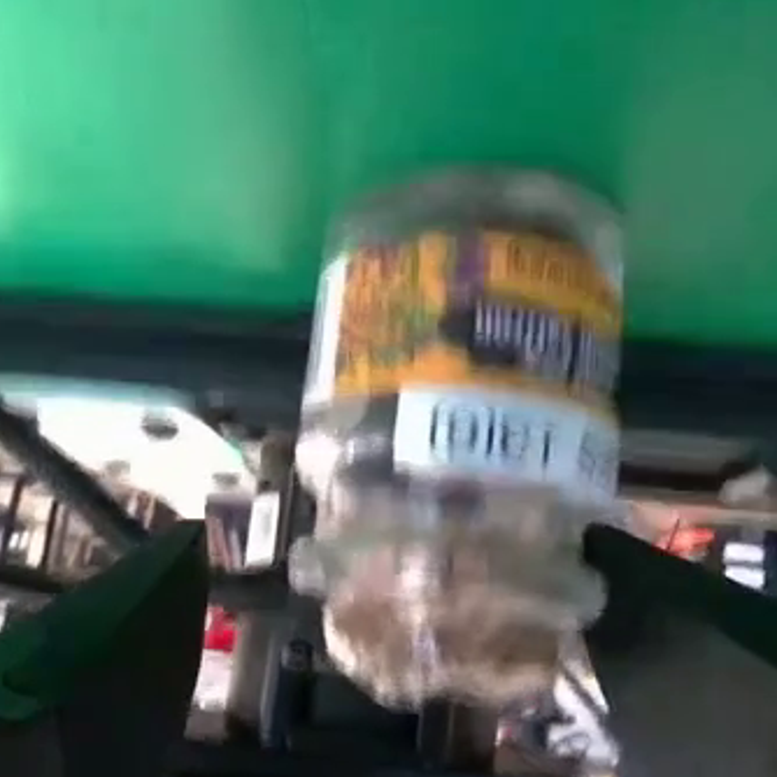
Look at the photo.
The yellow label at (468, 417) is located 3.4 centimeters from the end effector's fingertips.
